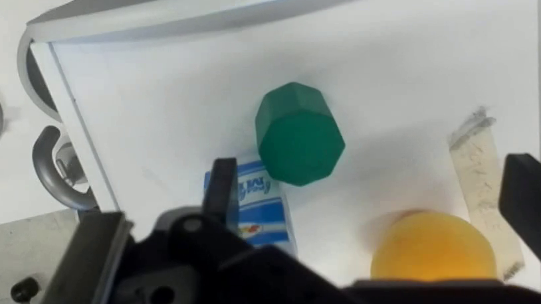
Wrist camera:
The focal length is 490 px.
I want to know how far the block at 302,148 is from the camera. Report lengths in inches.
8.8
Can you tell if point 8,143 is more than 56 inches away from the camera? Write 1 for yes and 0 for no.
0
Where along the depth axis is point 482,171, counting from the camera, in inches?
10.8
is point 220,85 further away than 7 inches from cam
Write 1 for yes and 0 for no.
1
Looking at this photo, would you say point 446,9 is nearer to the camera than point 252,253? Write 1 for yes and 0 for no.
0
